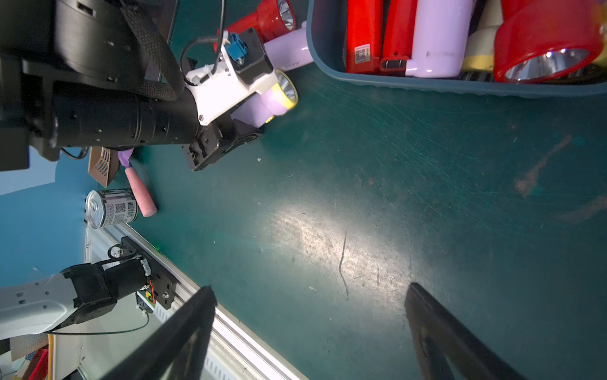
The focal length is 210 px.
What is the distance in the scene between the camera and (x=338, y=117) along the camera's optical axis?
0.267m

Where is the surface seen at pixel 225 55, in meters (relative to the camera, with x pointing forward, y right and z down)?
(0.193, -0.069, -0.108)

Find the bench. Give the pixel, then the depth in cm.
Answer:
(361,184), 26.0 cm

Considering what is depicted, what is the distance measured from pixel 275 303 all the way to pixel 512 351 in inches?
10.88

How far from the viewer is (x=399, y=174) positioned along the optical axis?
24.1cm

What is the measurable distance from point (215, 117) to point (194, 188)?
0.217 metres

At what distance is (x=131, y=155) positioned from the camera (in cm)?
47.5

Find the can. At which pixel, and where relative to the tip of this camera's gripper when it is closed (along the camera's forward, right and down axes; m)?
[111, 207], offset (0.344, -0.395, -0.003)

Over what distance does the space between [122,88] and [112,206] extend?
403 millimetres

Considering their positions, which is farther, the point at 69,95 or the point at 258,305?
the point at 258,305

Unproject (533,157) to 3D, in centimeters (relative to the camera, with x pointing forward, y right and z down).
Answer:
(19.1, 20.9, -2.2)

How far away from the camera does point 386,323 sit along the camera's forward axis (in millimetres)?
258

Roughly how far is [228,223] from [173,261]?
0.178 m

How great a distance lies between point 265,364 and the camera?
13.49 inches

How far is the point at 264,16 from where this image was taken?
256mm

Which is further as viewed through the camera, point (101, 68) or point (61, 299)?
point (61, 299)

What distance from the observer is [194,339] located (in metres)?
0.084

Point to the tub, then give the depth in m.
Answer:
(459, 86), 0.156 m

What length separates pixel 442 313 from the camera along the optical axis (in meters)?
0.075
